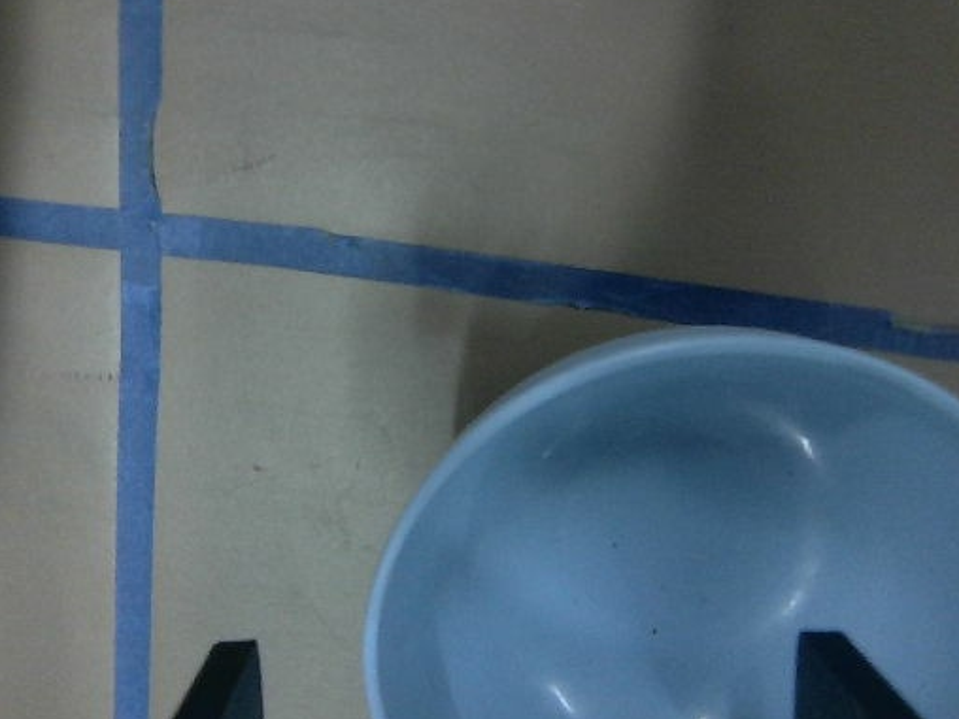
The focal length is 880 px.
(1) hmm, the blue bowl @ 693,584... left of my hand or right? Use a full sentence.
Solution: Relative to the end effector, the blue bowl @ 693,584 falls on the right.
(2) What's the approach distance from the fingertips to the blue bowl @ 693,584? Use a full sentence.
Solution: The blue bowl @ 693,584 lies ahead of the gripper tips, along the gripper axis, by 51 millimetres.
